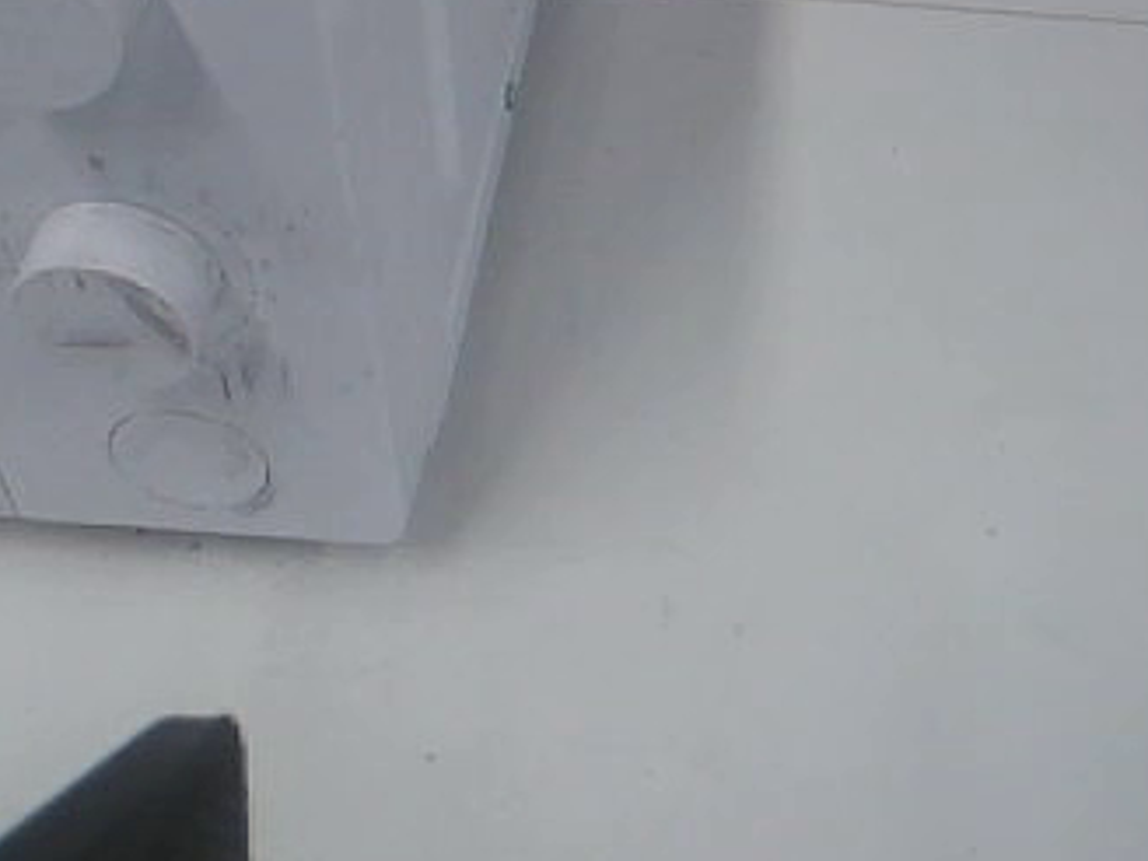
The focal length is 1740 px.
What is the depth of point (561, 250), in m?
0.515
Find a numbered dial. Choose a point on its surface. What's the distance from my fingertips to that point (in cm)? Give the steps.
Where the fingertips would meet: at (753, 842), depth ≈ 12.0 cm
Numbered dial: at (117, 281), depth ≈ 33.1 cm
Forward = object depth - fingertip depth = 33.1 - 12.0 = 21.1 cm
Right of the fingertips ≈ -11.9 cm
Down from the fingertips ≈ -5.1 cm
Straight-line distance = √(forward² + right² + down²) = √(21.1² + (-11.9)² + (-5.1)²) = 24.8 cm
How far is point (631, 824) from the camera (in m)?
0.399
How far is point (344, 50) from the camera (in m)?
0.317
